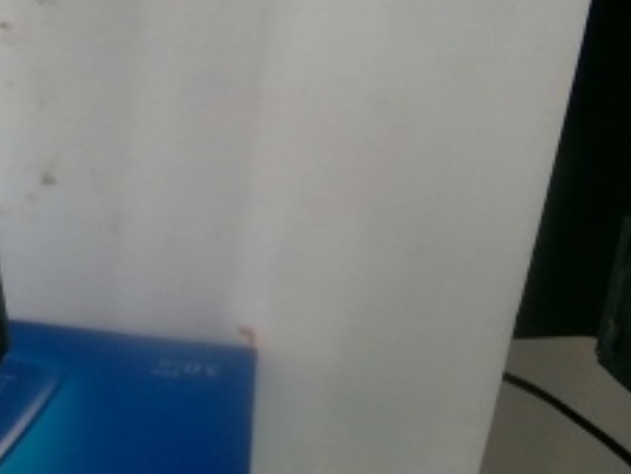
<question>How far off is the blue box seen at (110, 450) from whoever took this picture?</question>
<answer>About 247 mm.</answer>
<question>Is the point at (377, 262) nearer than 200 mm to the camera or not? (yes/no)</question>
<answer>no</answer>
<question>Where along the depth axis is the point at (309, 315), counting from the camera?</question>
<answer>It's roughly 335 mm from the lens.</answer>
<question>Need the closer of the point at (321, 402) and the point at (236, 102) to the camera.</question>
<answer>That's the point at (236, 102).</answer>
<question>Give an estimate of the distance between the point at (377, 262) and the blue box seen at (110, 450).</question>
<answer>Best guess: 161 mm.</answer>
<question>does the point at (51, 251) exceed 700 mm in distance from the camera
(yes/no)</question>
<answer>no</answer>
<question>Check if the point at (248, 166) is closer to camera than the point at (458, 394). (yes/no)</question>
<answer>yes</answer>
